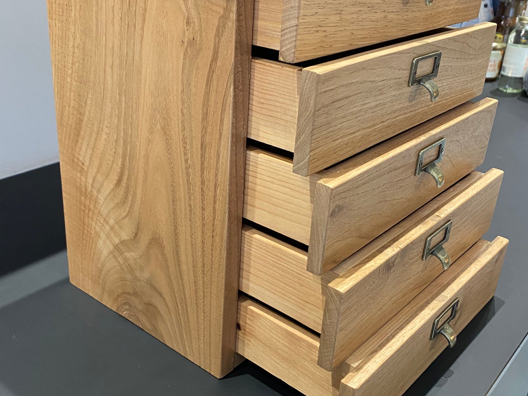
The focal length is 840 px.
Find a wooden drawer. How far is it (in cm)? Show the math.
Location: (378, 354)
Edge pixels: (286, 382), (494, 292)
Size in the image = √((494 − 286)² + (382 − 292)²) = 227 px
Physical size ≈ 20.6 cm
Distance from the camera = focal length × physical size / size in the image = 840 × 20.6 / 227 = 76.2 cm
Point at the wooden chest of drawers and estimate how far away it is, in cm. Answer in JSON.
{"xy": [275, 133], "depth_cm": 69.5}
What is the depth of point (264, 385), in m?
0.809
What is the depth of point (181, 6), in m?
0.695
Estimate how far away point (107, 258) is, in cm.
87.2
